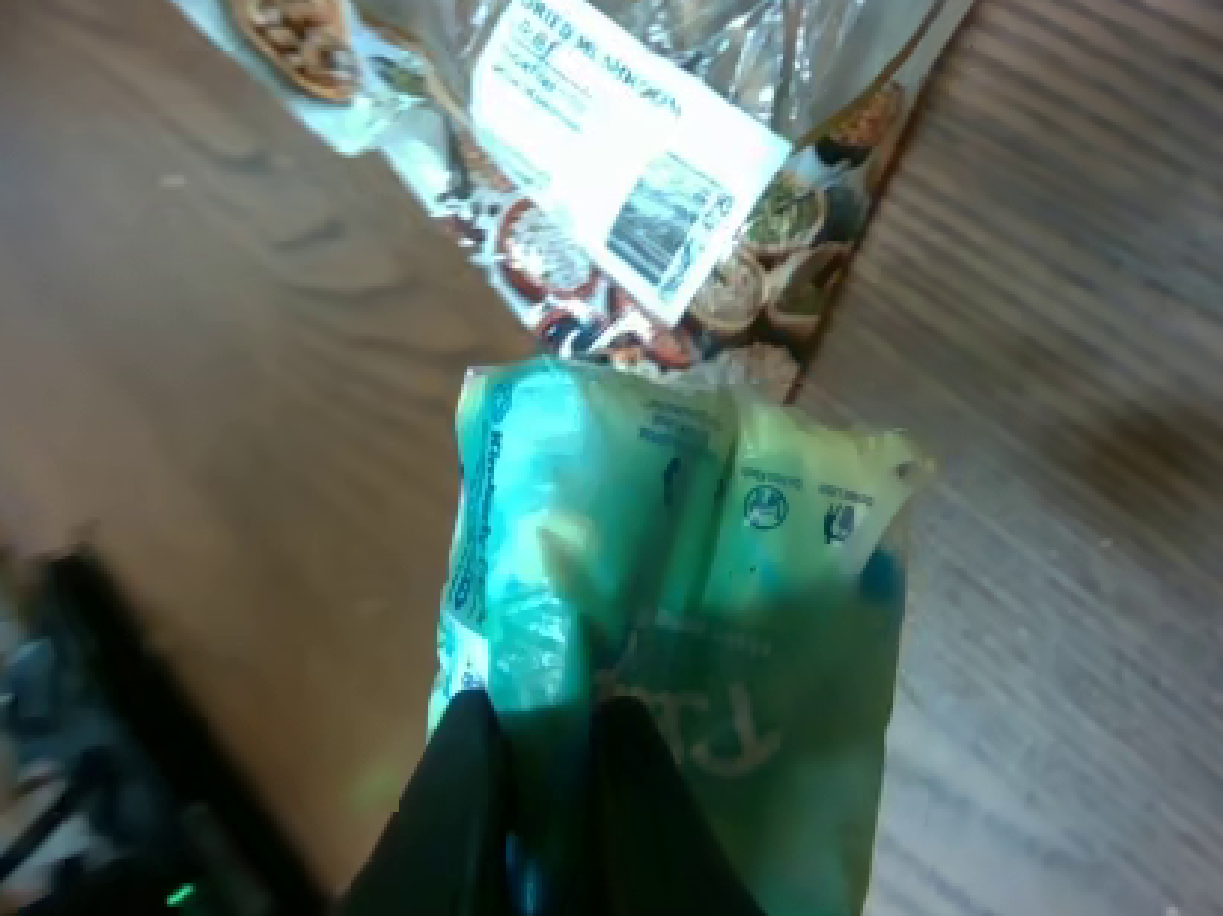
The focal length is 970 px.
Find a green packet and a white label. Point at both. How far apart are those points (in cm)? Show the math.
Green packet: pixel (679, 548), depth ≈ 9.4 cm
White label: pixel (644, 162), depth ≈ 14.8 cm
Difference in the image plane ≈ 5.0 cm
Depth difference = 14.8 - 9.4 = 5.4 cm
Straight-line distance = sqrt(difference in the image plane^2 + depth difference^2) = sqrt(5.0^2 + 5.4^2) = 7.4 cm
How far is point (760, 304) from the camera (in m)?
0.158
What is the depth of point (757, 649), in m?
0.096
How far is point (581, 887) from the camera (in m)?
0.080
